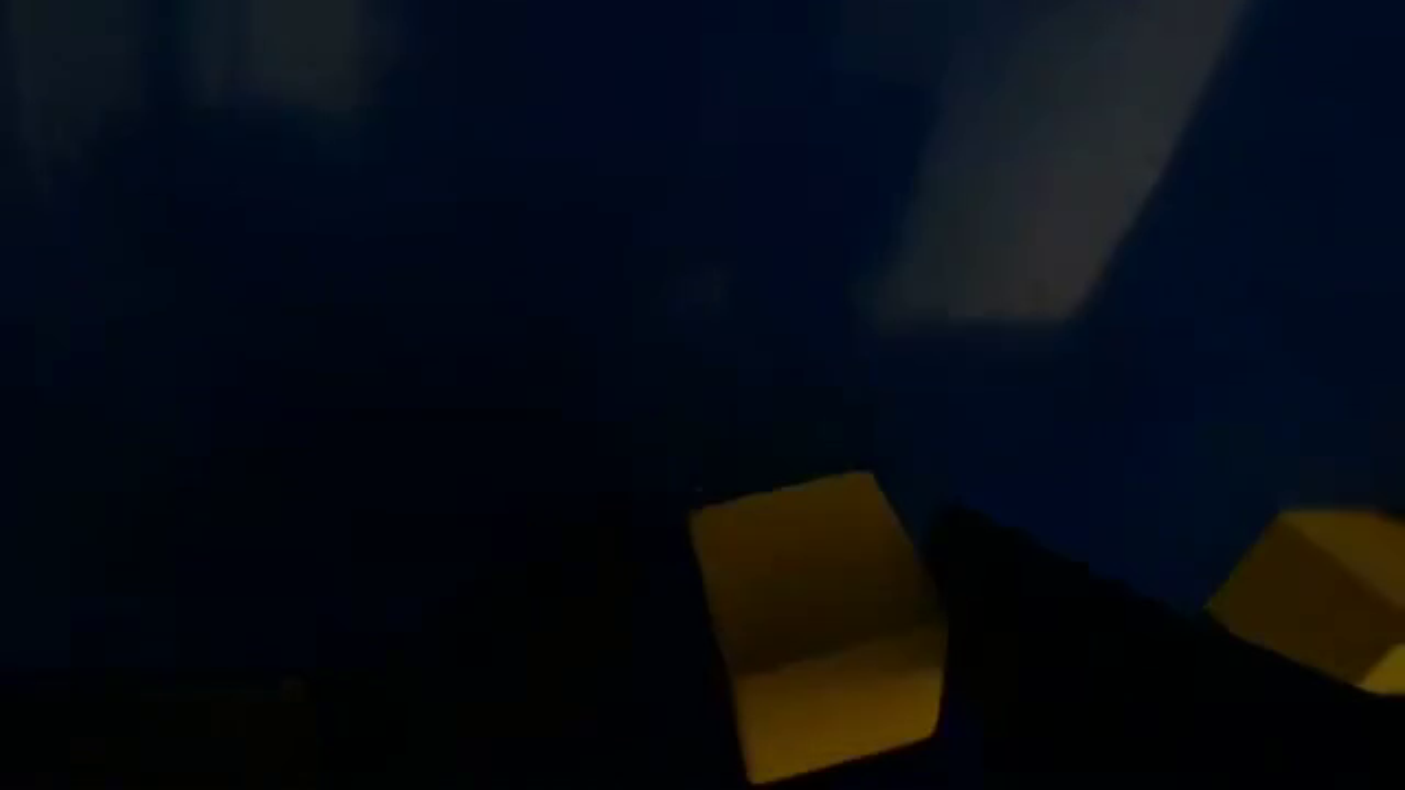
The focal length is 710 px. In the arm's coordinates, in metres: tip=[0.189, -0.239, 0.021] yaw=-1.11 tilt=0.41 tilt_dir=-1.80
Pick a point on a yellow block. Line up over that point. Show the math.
Yellow block: pixel (822, 600)
Going straight down, the gripper lands at: (779, 517)
Offset right in the image ≈ -0.002 m
Offset up in the image ≈ 0.004 m
Image right, in the arm's axes = (cos(yaw), sin(yaw)) = (cos(-1.11), sin(-1.11)) = (0.445, -0.896)
Image up, in the arm's axes = (-sin(yaw), cos(yaw)) = (0.896, 0.445)
Move = offset right × image right + offset up × image up = -0.002 × (0.445, -0.896) + 0.004 × (0.896, 0.445) = (0.003, 0.004) m
Target = tip + move = (0.189, -0.239) + (0.003, 0.004) = (0.192, -0.235) m
Distance to move = √(0.003² + 0.004²) = 0.005 m
Lined up before moving (within 0.02 m)? 0.005 < 0.02, so yes
